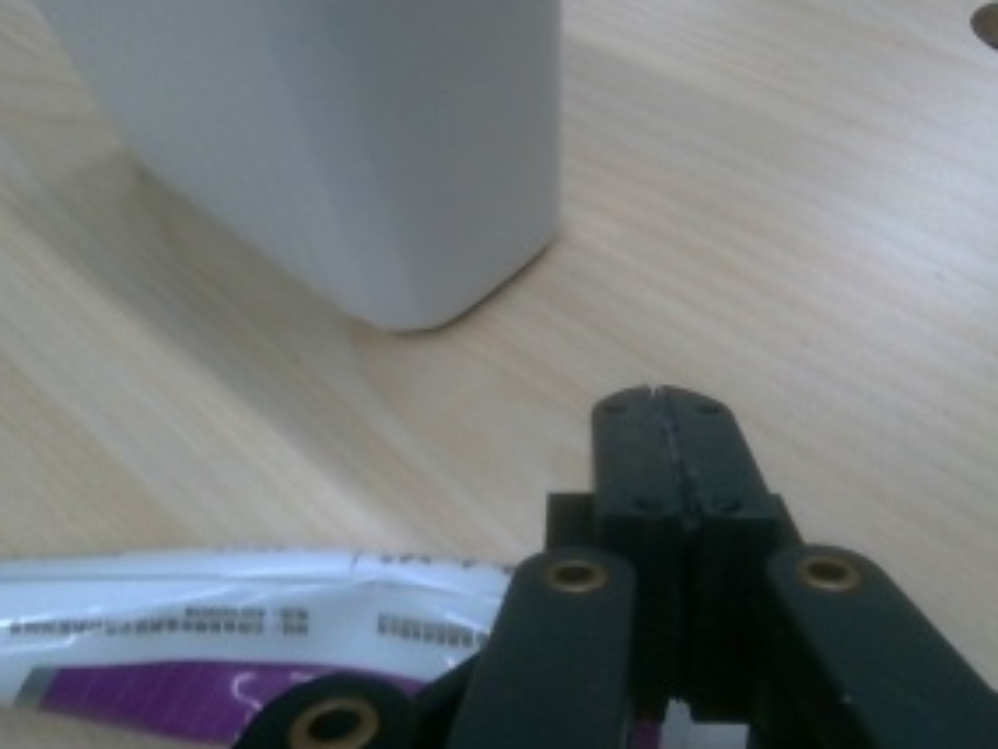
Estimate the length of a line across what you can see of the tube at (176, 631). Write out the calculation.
True size ≈ 3.1 cm
Opposite edges: (176, 551), (176, 736)
Size in the image = 736 − 551 = 185 px
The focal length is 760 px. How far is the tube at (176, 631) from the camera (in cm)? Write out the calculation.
Distance = focal length × true size ÷ size in the image = 760 × 3.1 ÷ 185 = 12.7 cm
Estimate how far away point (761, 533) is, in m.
0.077
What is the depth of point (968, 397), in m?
0.179
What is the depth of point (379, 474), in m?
0.171
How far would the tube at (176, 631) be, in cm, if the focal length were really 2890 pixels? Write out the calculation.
Distance = focal length × true size ÷ size in the image = 2890 × 3.1 ÷ 185 = 48.4 cm
